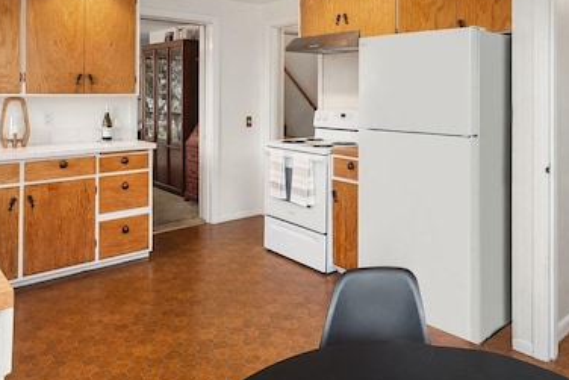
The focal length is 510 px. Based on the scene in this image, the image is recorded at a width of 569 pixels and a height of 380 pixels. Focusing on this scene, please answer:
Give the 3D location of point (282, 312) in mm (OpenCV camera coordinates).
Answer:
(-7, 770, 3282)

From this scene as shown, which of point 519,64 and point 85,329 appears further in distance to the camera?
point 85,329

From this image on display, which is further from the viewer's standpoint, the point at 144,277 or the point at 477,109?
the point at 144,277

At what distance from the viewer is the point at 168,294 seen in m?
3.62

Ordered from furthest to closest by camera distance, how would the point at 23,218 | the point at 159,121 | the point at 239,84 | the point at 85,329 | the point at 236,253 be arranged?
the point at 159,121 → the point at 239,84 → the point at 236,253 → the point at 23,218 → the point at 85,329

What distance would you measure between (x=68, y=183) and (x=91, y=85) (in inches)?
34.7

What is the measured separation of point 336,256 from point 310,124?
3.46 meters

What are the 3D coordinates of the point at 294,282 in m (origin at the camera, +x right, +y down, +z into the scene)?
(0.08, 0.68, 3.82)

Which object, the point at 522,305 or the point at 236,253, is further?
the point at 236,253

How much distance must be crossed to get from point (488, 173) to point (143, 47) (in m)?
6.13

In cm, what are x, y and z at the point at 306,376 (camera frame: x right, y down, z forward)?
(6, 44, 125)

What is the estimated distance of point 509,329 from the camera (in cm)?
298

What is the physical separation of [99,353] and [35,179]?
4.98ft

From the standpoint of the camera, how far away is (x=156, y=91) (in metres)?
7.34

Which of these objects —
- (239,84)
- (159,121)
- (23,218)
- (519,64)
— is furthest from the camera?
(159,121)

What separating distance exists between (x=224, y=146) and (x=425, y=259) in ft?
10.1

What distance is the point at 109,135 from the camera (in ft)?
14.8

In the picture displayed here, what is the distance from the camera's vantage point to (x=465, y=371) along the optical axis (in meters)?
1.23

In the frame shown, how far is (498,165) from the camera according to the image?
2.82 m

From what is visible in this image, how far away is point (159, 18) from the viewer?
16.3 feet

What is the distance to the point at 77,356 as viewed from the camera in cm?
280

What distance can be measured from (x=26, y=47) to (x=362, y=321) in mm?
3474

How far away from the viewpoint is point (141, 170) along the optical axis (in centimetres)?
423
